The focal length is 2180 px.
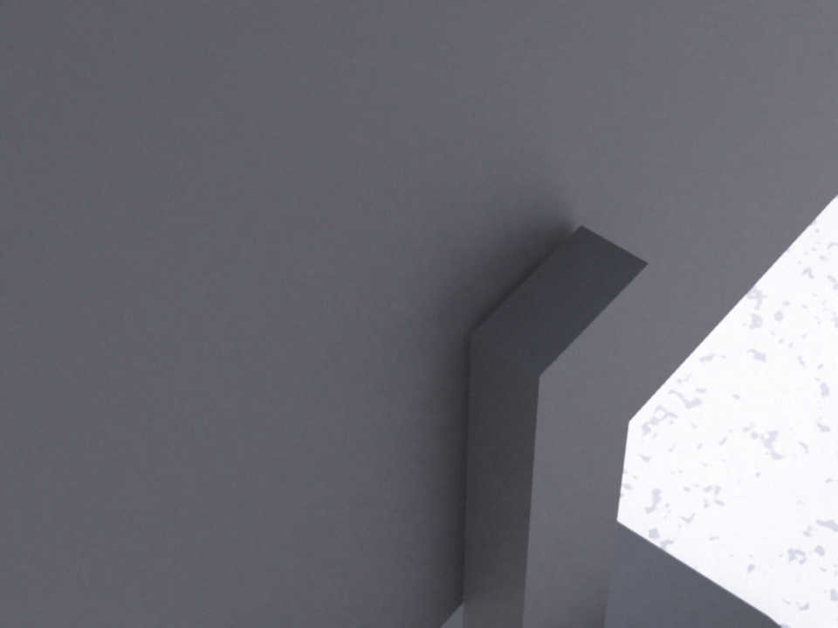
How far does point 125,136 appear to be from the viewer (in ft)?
1.448

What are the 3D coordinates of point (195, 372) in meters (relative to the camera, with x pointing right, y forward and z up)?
(-0.053, 0.514, -0.014)

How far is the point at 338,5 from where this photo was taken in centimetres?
48.4

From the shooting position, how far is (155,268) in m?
0.476

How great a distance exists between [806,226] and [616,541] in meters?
0.156

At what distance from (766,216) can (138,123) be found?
414 mm

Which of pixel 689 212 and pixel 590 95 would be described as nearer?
pixel 590 95

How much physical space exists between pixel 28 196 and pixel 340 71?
100 millimetres

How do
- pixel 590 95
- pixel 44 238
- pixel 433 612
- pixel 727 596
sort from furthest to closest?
pixel 727 596 → pixel 433 612 → pixel 590 95 → pixel 44 238

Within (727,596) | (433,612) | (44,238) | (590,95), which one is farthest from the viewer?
(727,596)

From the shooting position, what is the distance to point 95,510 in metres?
0.508

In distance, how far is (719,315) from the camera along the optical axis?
82.5 centimetres

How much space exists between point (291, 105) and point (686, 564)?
465 mm

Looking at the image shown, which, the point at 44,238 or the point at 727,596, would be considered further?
the point at 727,596

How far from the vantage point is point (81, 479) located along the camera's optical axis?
0.496m

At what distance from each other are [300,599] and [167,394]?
0.143m

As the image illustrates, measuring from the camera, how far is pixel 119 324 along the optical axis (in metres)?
0.476

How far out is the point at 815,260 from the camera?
1.025m

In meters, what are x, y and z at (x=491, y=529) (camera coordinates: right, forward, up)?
(0.023, 0.700, -0.069)

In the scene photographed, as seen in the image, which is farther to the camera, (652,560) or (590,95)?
(652,560)

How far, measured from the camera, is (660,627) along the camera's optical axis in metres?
0.884

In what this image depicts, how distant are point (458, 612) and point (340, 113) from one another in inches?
16.43

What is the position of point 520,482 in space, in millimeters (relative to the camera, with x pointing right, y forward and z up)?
(31, 669, -52)
